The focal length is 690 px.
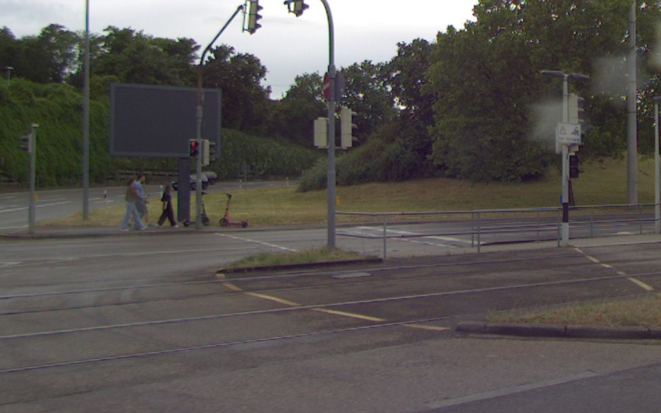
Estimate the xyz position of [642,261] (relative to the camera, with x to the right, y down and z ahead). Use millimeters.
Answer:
(5517, 962, 11730)

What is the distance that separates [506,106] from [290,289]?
107 ft

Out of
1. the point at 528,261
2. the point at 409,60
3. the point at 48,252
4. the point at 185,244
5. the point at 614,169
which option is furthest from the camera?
the point at 614,169

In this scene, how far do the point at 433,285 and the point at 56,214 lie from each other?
2274 cm

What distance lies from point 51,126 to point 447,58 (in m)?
48.2

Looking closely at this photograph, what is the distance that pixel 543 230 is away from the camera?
19.2 m

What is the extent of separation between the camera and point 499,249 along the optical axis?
1445 cm

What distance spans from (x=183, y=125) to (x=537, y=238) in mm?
16897

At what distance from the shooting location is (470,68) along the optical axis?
4723 centimetres

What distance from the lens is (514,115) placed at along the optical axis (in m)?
38.7

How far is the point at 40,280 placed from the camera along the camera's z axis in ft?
36.6

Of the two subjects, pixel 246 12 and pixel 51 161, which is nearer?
pixel 246 12

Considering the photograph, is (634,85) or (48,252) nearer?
(48,252)

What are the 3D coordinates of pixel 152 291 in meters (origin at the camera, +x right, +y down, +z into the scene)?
(-2.34, 1.09, 9.83)

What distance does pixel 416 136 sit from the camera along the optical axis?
60571 mm

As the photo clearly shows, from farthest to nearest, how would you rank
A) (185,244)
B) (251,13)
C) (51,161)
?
1. (51,161)
2. (251,13)
3. (185,244)

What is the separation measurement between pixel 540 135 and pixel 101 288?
1219 inches

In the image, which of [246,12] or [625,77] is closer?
[246,12]

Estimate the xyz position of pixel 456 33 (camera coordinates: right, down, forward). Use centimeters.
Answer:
(758, -998, 4067)

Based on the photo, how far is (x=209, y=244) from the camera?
17830 millimetres

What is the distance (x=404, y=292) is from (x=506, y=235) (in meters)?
10.2

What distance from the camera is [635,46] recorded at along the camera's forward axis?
44.9 m

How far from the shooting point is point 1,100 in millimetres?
68802
